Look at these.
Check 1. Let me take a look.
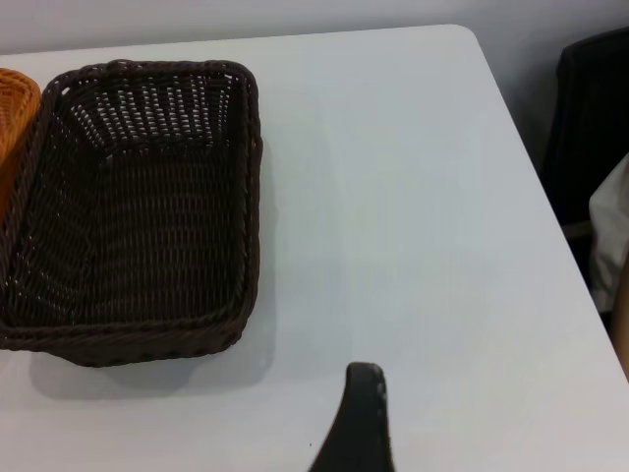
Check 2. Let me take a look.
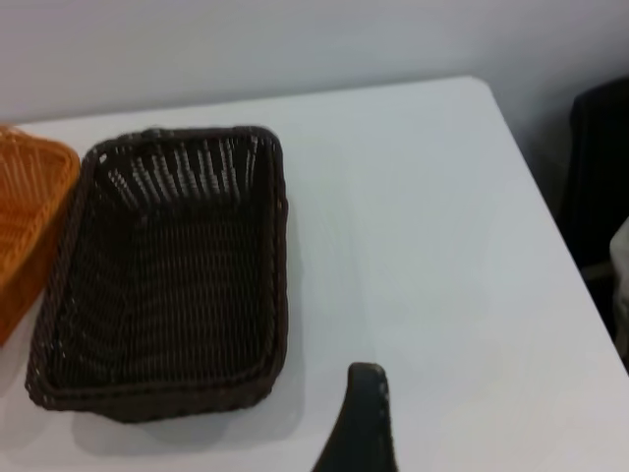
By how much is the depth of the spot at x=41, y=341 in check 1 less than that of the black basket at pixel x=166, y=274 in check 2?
7.9 inches
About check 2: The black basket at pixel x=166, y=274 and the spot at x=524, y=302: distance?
13.8 inches
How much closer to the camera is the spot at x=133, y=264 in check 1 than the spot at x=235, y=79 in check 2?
8.9 inches
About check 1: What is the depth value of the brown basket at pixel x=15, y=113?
23.9 inches
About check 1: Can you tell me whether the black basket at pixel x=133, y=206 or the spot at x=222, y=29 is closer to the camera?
The black basket at pixel x=133, y=206
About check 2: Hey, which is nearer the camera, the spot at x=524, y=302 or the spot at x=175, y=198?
The spot at x=524, y=302
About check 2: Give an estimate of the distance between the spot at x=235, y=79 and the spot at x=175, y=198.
7.7 inches
